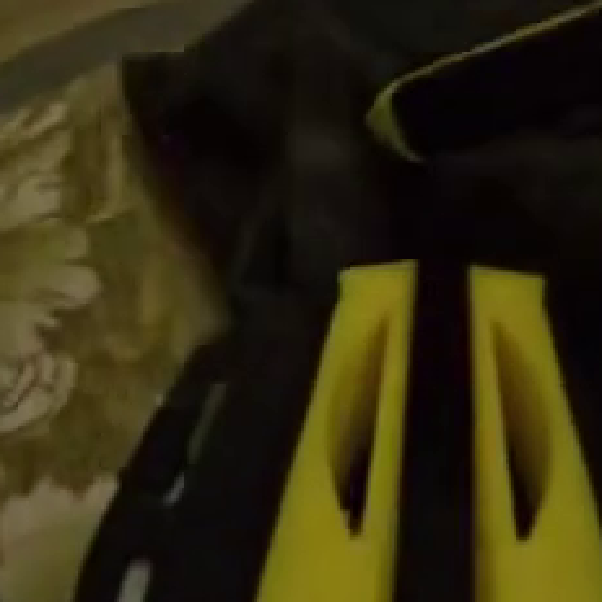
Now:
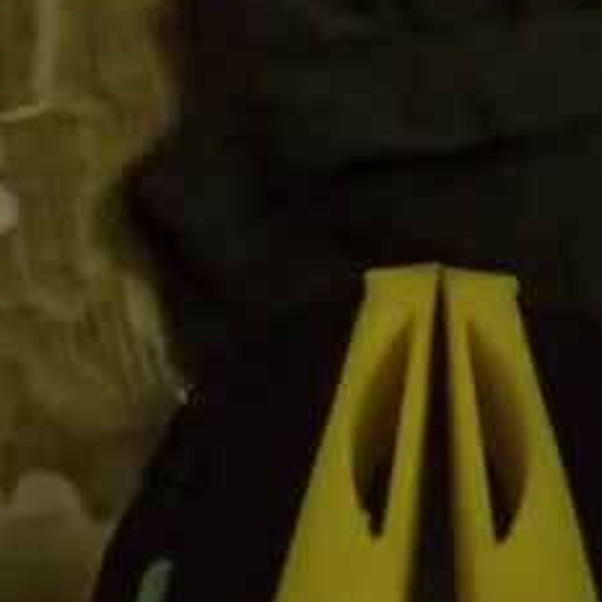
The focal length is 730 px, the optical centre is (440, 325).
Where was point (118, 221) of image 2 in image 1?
[172, 281]
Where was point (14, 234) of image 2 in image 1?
[96, 302]
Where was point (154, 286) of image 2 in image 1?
[197, 324]
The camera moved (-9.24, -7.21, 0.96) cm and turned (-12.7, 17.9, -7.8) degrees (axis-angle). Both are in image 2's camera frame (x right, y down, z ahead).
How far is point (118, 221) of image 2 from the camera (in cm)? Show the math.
Same point in image 1: (172, 281)
Lens distortion: too large to triangulate
Depth ~ 25.0 cm
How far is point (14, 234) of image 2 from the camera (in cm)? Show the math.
Same point in image 1: (96, 302)
Lens distortion: too large to triangulate
Depth ~ 23.8 cm
